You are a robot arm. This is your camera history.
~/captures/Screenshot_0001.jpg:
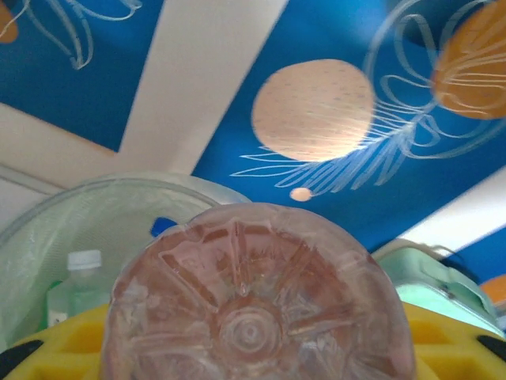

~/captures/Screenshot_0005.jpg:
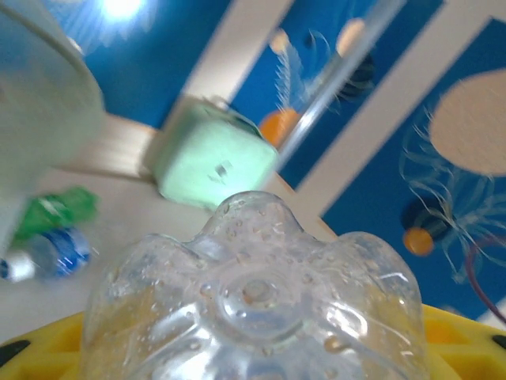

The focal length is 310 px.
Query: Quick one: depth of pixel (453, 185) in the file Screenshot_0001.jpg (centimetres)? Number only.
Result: 51.1
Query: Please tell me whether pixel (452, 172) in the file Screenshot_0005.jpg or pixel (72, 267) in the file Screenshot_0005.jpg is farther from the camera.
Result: pixel (452, 172) in the file Screenshot_0005.jpg
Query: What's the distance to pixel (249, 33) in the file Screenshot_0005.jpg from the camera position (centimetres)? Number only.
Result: 67.8
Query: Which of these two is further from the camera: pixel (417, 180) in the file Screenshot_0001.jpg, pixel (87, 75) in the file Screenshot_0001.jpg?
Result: pixel (417, 180) in the file Screenshot_0001.jpg
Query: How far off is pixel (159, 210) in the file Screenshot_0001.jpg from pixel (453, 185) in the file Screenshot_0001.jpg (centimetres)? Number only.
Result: 46.9
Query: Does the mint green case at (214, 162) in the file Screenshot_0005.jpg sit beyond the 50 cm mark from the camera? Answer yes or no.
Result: Yes
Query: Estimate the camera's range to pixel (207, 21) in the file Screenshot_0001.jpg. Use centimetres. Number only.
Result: 36.9
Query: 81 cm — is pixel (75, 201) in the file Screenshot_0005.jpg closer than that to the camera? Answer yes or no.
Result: Yes
